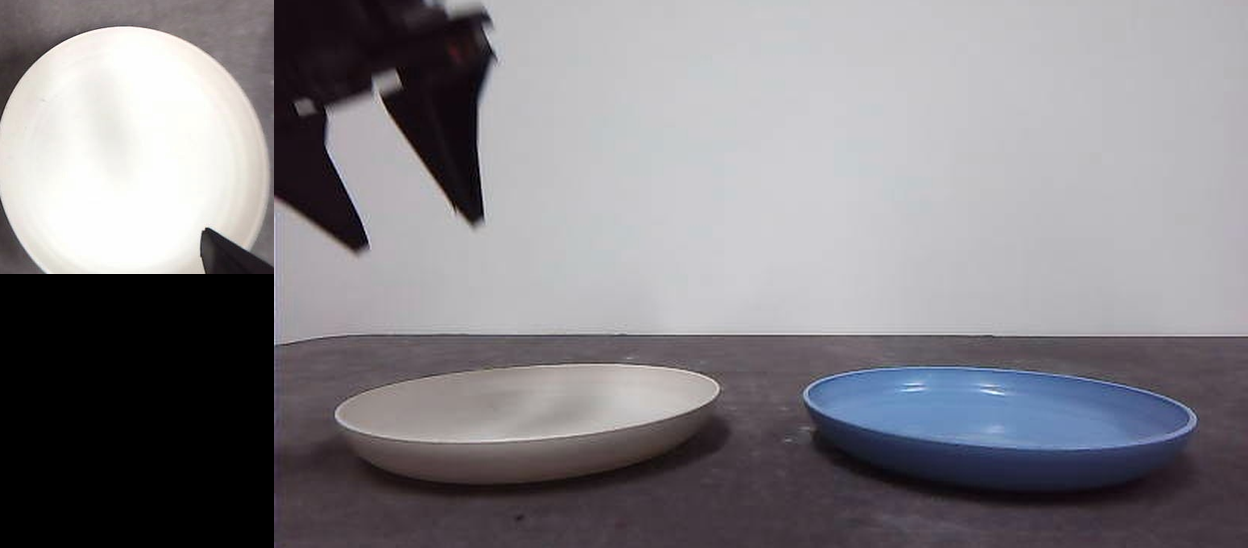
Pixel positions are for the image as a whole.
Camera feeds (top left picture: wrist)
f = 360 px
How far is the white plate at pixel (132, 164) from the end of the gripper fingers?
Approximately 0.170 m.
